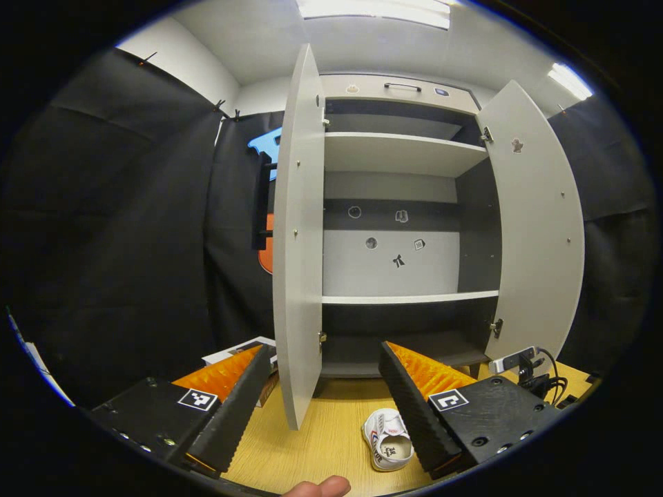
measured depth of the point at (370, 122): 25 in.
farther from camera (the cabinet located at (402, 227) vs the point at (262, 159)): The cabinet located at (402, 227).
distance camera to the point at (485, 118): 16 in.
